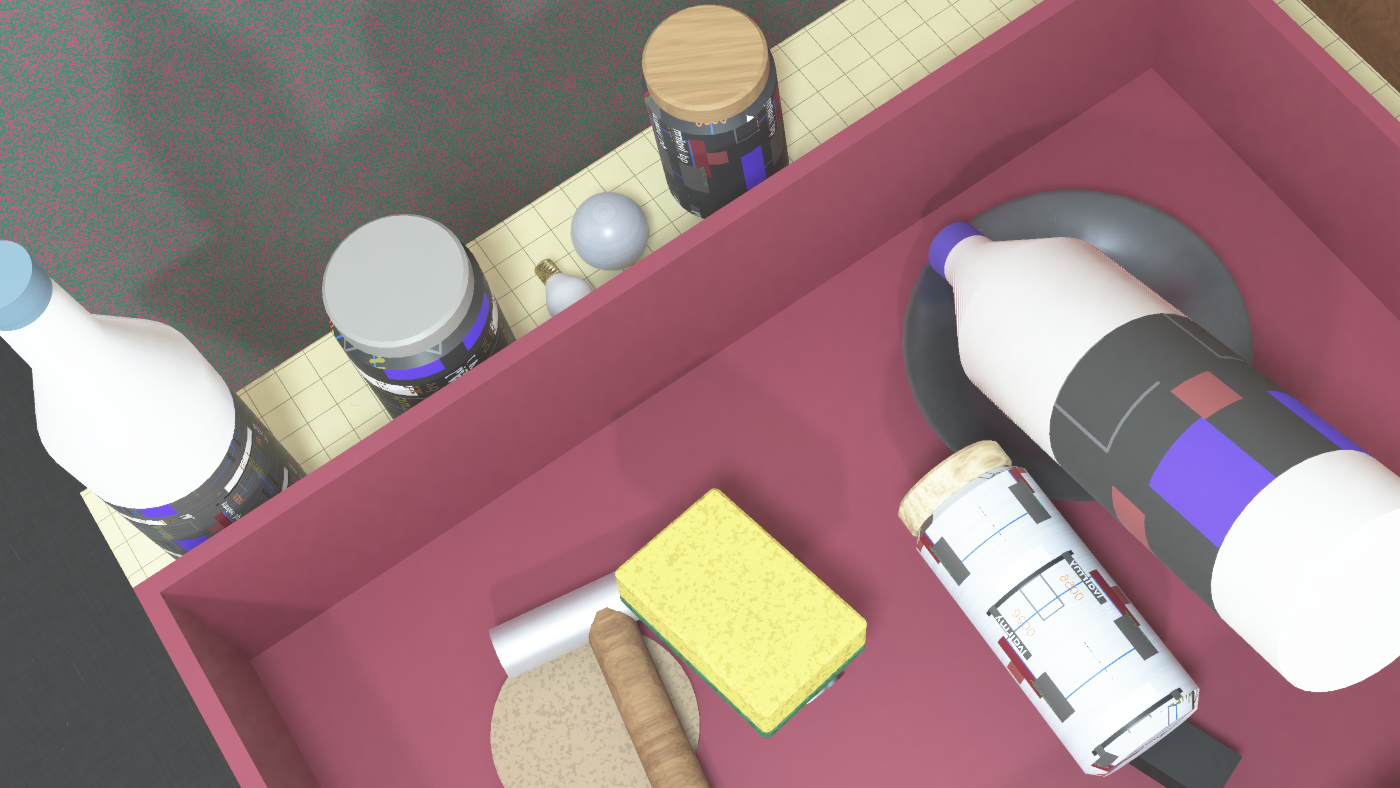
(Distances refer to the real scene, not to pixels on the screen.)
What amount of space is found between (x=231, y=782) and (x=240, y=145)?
739 mm

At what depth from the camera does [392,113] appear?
1234 millimetres

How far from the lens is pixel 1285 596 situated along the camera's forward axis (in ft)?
2.198

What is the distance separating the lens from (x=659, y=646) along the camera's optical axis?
0.886 m

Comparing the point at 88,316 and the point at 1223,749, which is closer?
the point at 88,316

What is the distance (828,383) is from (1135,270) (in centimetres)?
17.1

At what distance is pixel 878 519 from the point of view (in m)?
0.903

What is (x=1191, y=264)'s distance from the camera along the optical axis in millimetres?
920

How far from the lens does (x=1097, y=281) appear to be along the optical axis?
2.655 feet

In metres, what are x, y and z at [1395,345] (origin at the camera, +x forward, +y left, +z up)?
(0.908, -0.354, 0.025)

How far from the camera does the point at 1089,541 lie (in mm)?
886

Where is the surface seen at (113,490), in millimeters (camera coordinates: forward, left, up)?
(771, 253, -42)

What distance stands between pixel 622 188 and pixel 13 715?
3.409 feet

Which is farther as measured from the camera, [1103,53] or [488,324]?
[1103,53]

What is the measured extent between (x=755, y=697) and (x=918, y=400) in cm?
20.5

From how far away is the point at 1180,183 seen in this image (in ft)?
3.147

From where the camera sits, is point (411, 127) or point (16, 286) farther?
point (411, 127)
